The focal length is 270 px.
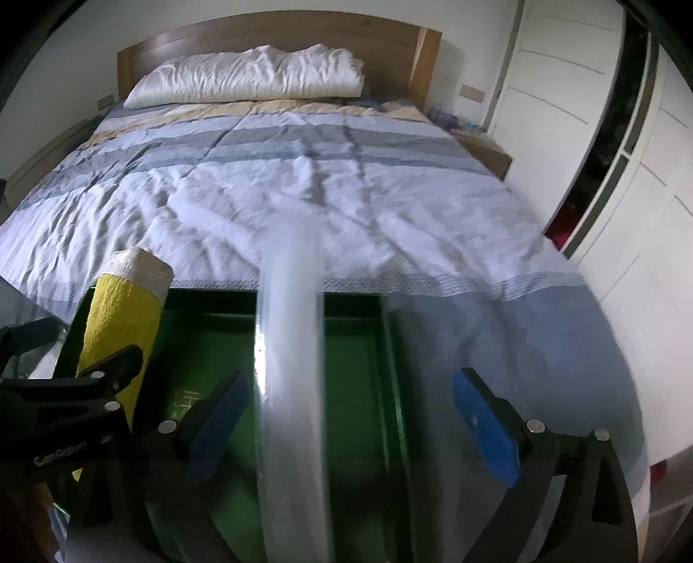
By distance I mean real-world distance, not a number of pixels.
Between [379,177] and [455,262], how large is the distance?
20.0 centimetres

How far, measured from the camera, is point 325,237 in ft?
0.891

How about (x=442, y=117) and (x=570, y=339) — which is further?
(x=442, y=117)

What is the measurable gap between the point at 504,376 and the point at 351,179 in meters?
0.325

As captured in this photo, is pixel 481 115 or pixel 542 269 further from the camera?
pixel 481 115

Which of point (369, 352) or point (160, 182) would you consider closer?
point (369, 352)

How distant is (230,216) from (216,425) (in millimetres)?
262

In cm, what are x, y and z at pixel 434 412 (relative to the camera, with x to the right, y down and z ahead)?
(5.7, 8.1, 16.9)

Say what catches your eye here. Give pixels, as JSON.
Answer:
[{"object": "translucent white curved handle", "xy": [290, 347]}]

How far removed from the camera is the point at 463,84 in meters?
1.126

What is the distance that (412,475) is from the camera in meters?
0.140

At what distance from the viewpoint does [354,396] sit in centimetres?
17.7

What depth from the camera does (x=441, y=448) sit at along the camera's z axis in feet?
0.498

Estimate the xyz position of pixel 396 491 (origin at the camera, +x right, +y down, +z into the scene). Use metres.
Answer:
(0.028, 0.122, 0.133)

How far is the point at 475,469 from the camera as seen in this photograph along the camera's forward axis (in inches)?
5.61

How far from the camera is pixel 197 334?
0.186 metres

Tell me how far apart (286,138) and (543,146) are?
1354 millimetres

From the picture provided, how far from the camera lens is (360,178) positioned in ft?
1.246
